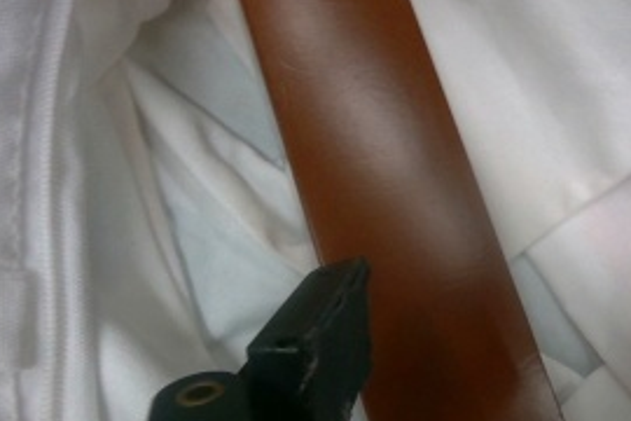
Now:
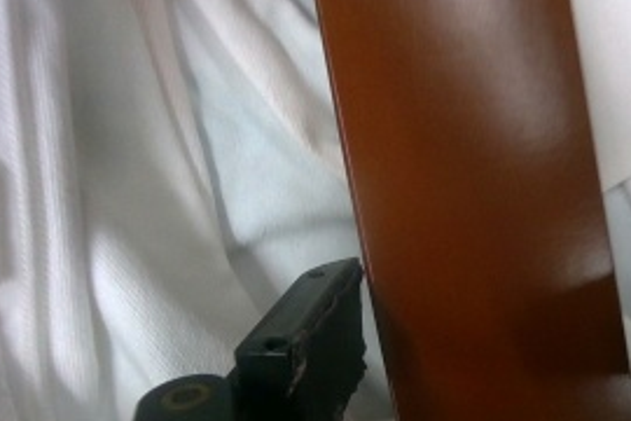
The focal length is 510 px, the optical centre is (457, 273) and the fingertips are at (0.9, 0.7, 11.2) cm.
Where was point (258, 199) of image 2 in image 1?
[228, 299]
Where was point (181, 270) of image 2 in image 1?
[170, 355]
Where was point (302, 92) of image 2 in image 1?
[262, 210]
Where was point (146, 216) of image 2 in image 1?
[139, 315]
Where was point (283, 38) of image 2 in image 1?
[244, 173]
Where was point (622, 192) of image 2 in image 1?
[525, 259]
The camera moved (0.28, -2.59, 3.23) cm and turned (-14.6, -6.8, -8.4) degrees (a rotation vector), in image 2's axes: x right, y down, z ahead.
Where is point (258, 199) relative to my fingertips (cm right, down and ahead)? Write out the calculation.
In image 1: (228, 299)
Lens distortion: small
Corrected for the turn = (228, 299) rotated by (14.6, 6.8, 8.4) degrees = (300, 140)
Parallax in y = 140 - 199 = -59 px
Pixels from centre = 140 - 273 = -133 px
Depth = (focal length · move down - pixels from centre · move ahead) / parallax = (510 · (-2.59) - (-133) · 3.23) / (-59) = (-1320.9 - (-429.59)) / (-59) = -891.31 / (-59) = 15.1 cm
Right of the camera = (x - centre x) · depth / focal length = (258 - 457) · 15.1 / 510 = -5.9 cm
Down from the camera = (y - centre y) · depth / focal length = (199 - 273) · 15.1 / 510 = -2.2 cm
Offset = (right, down, depth) - fingertips = (-5.9, -2.2, 15.1) - (0.9, 0.7, 11.2) = (-6.8, -2.9, 3.9) cm
Would the fingertips close on that exact spot? no
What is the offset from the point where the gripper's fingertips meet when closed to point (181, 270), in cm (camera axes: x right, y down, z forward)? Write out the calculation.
In image 1: (170, 355)
Lens distortion: small
Corrected for the turn = (170, 355) rotated by (14.6, 6.8, 8.4) degrees = (246, 187)
Parallax in y = 187 - 270 = -83 px
Pixels from centre = 187 - 273 = -86 px
Depth = (focal length · move down - pixels from centre · move ahead) / parallax = (510 · (-2.59) - (-86) · 3.23) / (-83) = (-1320.9 - (-277.78)) / (-83) = -1043.12 / (-83) = 12.6 cm
Right of the camera = (x - centre x) · depth / focal length = (181 - 457) · 12.6 / 510 = -6.8 cm
Down from the camera = (y - centre y) · depth / focal length = (270 - 273) · 12.6 / 510 = -0.1 cm
Offset = (right, down, depth) - fingertips = (-6.8, -0.1, 12.6) - (0.9, 0.7, 11.2) = (-7.7, -0.8, 1.4) cm
Would the fingertips close on that exact spot? no
